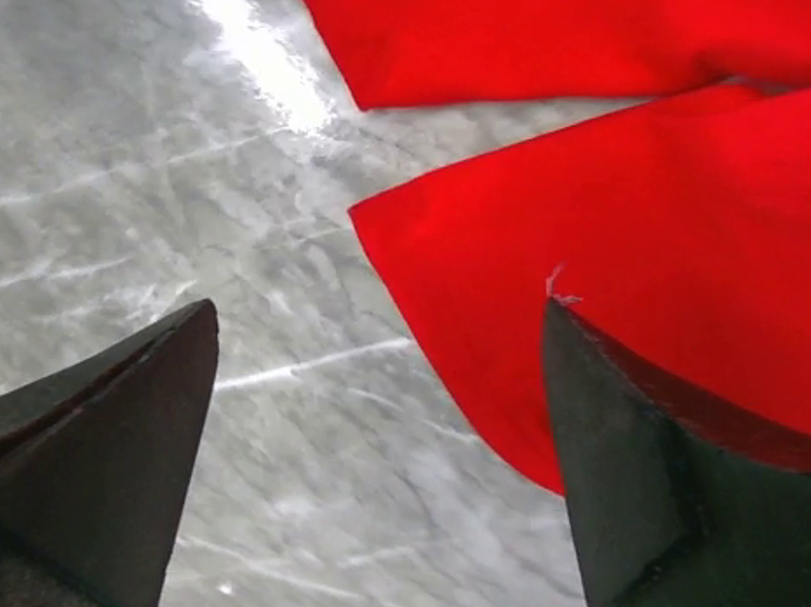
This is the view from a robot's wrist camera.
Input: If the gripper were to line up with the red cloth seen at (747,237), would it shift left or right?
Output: right
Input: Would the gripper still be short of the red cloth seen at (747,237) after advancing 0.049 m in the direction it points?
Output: Nope.
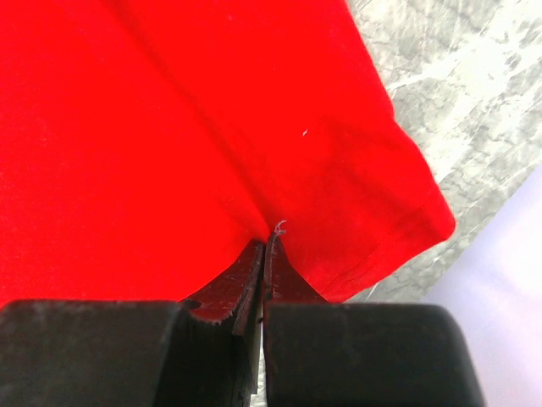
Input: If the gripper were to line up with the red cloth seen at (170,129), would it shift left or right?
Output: left
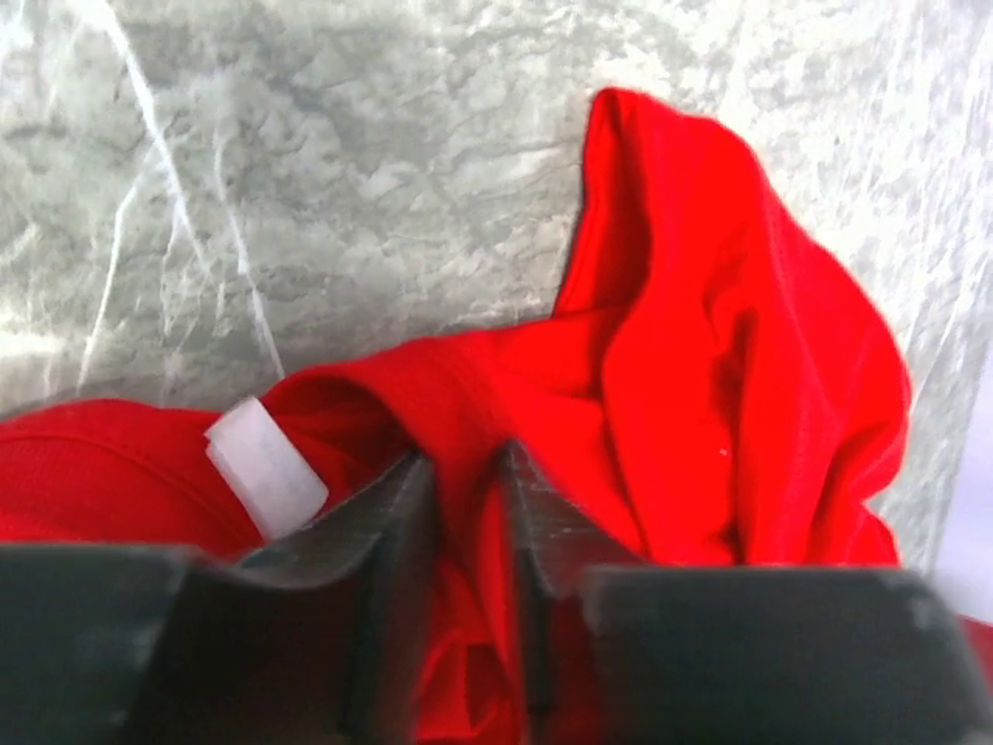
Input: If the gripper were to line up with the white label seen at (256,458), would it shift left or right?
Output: left
